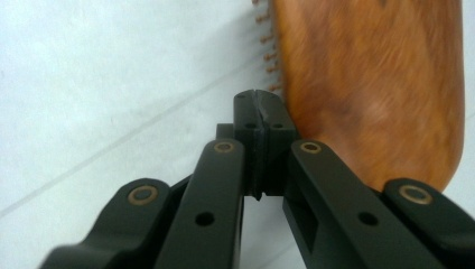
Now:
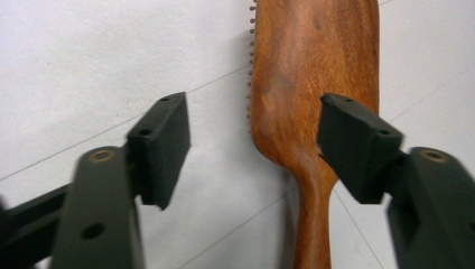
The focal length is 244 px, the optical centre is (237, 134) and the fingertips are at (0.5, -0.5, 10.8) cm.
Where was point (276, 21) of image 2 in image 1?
[312, 9]
